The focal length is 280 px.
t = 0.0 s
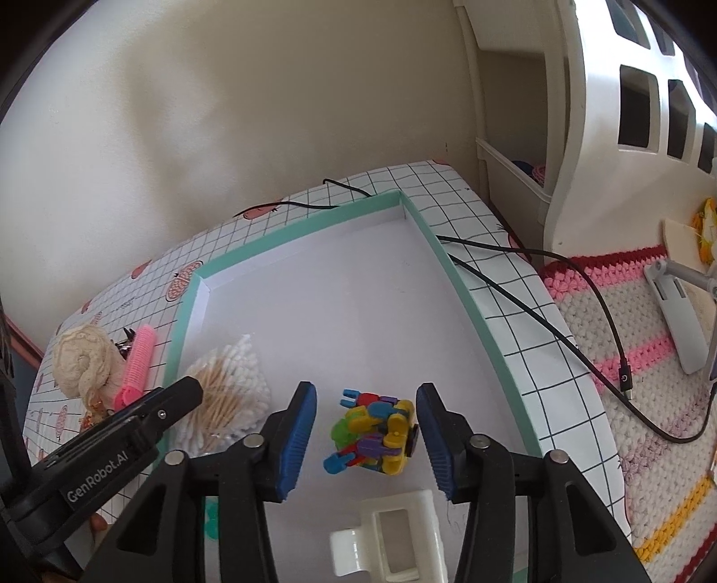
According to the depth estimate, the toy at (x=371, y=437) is 11.3 centimeters from the camera.
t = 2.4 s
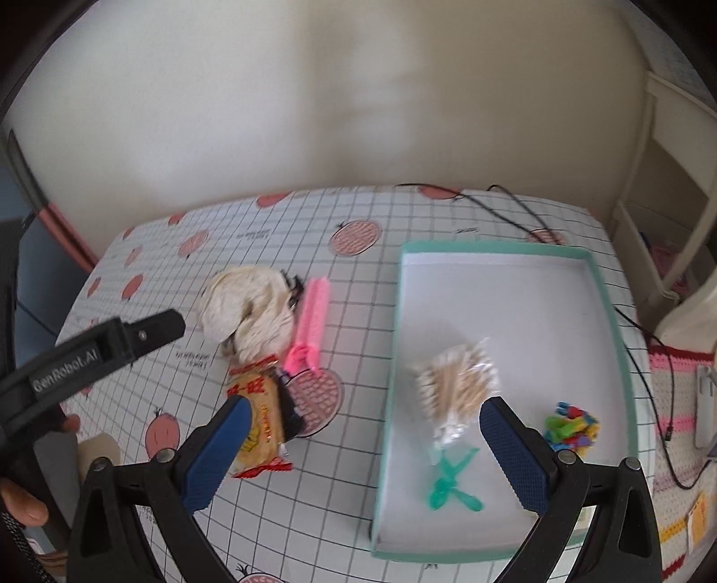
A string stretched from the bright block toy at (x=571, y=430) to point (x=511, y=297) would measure 15.1 centimeters.
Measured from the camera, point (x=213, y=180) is 51.8 centimeters away.
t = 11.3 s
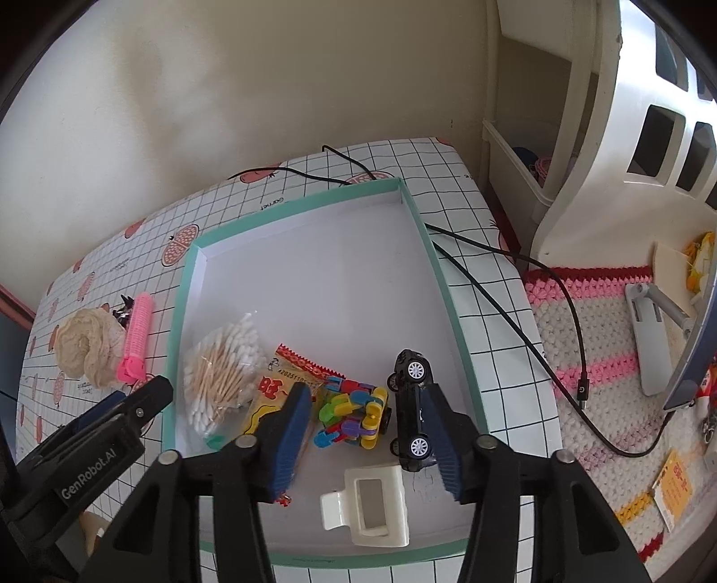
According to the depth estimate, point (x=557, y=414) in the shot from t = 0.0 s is 12.6 centimeters from the camera.
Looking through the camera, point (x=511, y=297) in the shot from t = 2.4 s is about 25.8 centimeters away.
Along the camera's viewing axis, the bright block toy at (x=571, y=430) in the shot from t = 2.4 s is 15.0 centimeters out.
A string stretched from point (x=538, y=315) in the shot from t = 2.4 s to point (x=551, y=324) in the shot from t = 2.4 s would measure 1.7 centimeters.
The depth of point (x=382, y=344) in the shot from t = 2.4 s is 26.3 centimeters.
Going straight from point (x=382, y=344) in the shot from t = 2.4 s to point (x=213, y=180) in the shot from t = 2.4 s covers 56.7 centimeters.
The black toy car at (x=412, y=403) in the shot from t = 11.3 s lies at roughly 14.6 centimeters from the camera.
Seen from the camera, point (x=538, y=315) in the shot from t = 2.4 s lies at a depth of 24.1 centimeters.
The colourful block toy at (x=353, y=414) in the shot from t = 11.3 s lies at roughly 14.8 centimeters from the camera.
